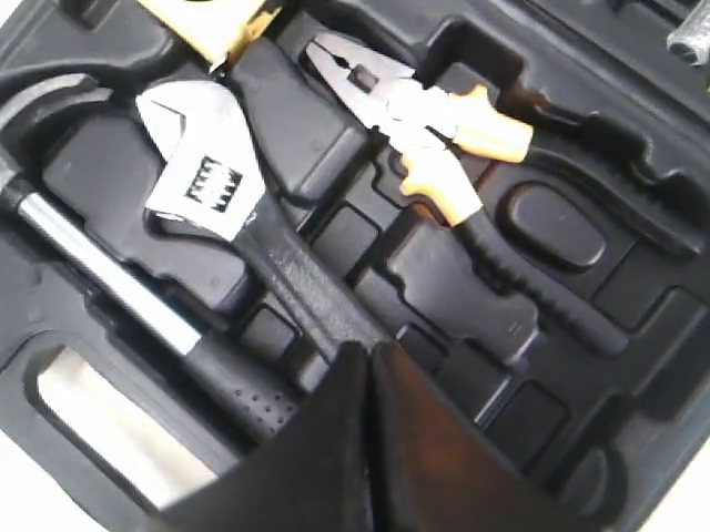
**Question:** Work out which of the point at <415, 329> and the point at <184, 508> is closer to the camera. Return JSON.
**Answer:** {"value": "point at <184, 508>"}

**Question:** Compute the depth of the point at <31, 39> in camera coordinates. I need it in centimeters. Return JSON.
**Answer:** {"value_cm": 20.8}

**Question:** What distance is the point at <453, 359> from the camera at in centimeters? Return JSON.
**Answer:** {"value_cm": 18.9}

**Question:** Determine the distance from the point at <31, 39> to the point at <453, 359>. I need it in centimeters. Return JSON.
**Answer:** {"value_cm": 19.6}

